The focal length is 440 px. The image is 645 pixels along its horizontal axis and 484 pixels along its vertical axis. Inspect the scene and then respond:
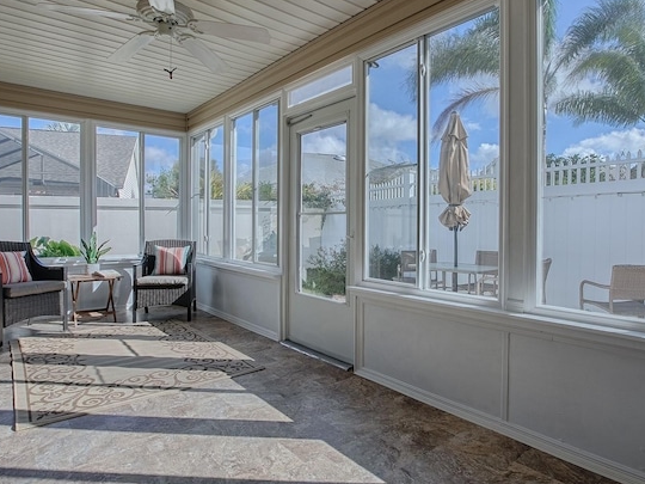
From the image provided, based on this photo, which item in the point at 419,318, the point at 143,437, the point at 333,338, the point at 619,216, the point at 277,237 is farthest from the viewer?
the point at 277,237

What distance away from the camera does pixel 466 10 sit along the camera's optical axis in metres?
2.73

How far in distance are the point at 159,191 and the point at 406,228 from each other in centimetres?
454

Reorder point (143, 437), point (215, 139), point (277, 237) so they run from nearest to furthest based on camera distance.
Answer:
point (143, 437)
point (277, 237)
point (215, 139)

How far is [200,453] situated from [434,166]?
2.27 metres

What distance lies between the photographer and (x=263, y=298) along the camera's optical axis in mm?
4874

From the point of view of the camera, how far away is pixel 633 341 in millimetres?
1945

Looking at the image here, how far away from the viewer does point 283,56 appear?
442cm

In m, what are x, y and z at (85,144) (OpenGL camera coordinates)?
(-3.14, 1.30, -6.01)

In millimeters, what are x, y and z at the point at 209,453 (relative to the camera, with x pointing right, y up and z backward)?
(-589, -1109, -2364)

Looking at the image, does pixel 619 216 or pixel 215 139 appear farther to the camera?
pixel 215 139

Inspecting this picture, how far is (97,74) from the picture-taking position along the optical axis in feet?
16.6

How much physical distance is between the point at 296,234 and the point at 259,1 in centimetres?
207

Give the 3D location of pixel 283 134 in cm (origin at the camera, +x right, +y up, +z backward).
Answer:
(-39, 110, -453)

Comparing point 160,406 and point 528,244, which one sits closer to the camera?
point 528,244

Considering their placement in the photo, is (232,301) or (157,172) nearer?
(232,301)

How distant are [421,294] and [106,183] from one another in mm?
4941

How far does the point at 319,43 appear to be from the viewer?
155 inches

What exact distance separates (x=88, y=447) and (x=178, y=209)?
15.4ft

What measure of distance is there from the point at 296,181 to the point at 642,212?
9.92 ft

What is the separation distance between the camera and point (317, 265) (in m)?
4.18

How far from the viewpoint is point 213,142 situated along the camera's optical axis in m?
6.13

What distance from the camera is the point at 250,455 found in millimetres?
2335
